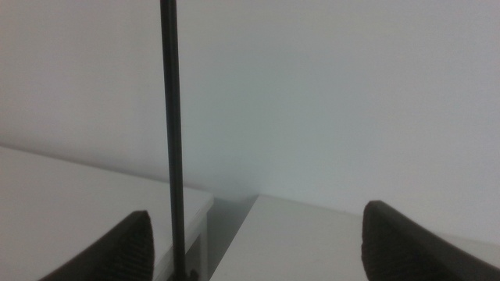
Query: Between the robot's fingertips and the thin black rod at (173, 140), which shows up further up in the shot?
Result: The thin black rod at (173, 140) is further up in the shot.
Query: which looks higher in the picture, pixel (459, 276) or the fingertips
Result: The fingertips are higher in the picture.
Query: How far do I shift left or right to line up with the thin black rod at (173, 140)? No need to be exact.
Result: That's 99 millimeters left.
